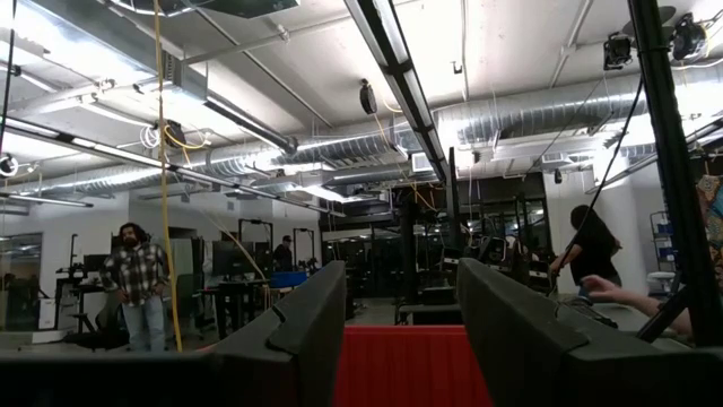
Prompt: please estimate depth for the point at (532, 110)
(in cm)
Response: 398.6 centimeters

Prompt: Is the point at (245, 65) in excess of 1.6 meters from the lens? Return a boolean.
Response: True

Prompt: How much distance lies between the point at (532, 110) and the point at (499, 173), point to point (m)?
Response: 1.764 meters

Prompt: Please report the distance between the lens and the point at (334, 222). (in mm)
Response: 5863 millimeters

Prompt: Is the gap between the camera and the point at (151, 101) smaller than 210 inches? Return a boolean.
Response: True

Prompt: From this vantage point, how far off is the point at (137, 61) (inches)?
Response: 106.1 inches

